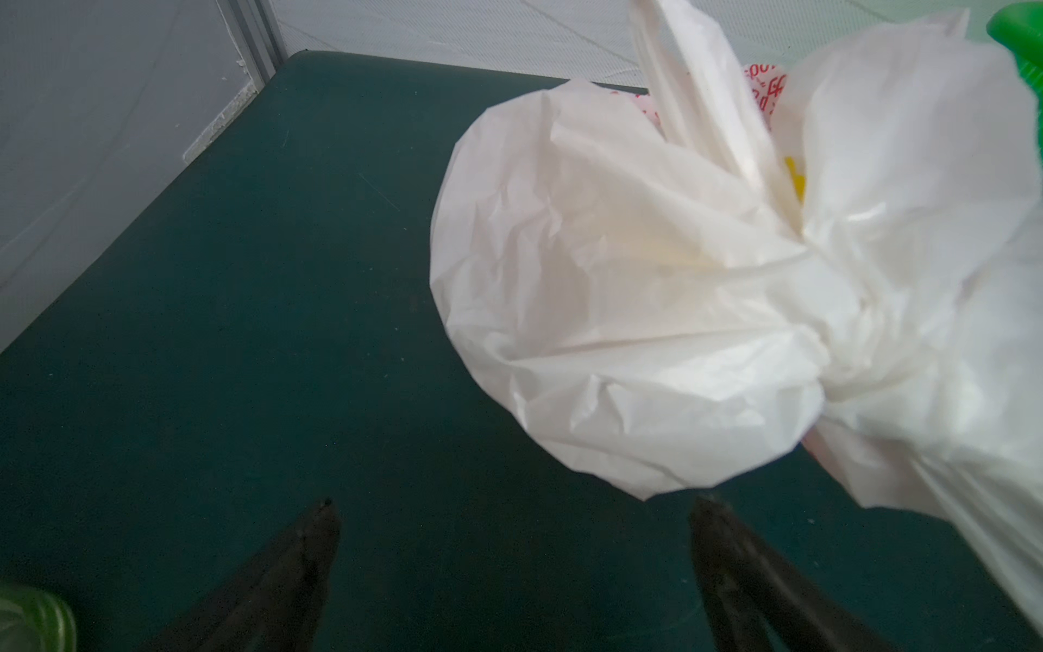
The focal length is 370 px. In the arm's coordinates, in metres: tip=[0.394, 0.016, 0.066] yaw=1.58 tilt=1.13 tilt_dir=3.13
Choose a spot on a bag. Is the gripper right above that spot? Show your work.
Bag: at (675, 315)
Going straight down, the gripper lands at: (511, 553)
Gap right in the picture ≈ 0.029 m
Gap up in the picture ≈ 0.025 m
Picture right, in the arm's axes = (cos(yaw), sin(yaw)) = (cos(1.58), sin(1.58)) = (-0.009, 1.000)
Picture up, in the arm's axes = (-sin(yaw), cos(yaw)) = (-1.000, -0.009)
Move = gap right × picture right + gap up × picture up = 0.029 × (-0.009, 1.000) + 0.025 × (-1.000, -0.009) = (-0.025, 0.029) m
New position = tip + move = (0.394, 0.016) + (-0.025, 0.029) = (0.369, 0.045) m
Distance to move = √((-0.025)² + 0.029²) = 0.038 m
Lined up (within 0.02 m)? 0.038 ≥ 0.02, so no
